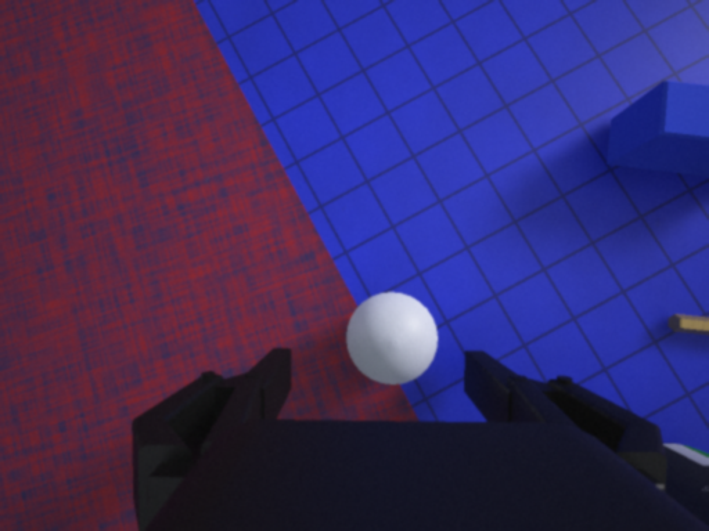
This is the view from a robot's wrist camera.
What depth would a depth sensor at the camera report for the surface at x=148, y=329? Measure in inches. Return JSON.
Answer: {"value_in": 7}
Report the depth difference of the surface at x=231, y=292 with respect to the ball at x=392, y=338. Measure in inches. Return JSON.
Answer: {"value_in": 2}
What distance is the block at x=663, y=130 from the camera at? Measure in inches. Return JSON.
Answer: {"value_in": 5}
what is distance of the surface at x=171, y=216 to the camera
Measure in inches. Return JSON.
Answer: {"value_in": 7}
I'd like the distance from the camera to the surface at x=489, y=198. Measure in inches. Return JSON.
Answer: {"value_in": 7}
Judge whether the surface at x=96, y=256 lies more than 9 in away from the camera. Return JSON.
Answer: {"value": false}
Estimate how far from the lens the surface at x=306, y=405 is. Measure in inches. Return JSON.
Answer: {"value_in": 7}
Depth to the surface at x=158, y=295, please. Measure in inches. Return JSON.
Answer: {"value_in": 7}
